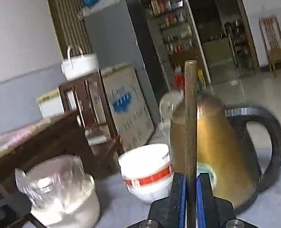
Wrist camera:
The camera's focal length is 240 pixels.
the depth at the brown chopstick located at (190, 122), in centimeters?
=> approx. 13.0 cm
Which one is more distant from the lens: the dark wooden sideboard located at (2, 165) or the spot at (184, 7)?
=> the spot at (184, 7)
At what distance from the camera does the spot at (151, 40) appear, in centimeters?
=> approx. 331.4 cm
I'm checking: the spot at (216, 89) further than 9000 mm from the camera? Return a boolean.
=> false
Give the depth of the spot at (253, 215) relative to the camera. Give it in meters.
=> approx. 0.355 m
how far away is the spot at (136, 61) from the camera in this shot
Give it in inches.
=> approx. 113.0 in
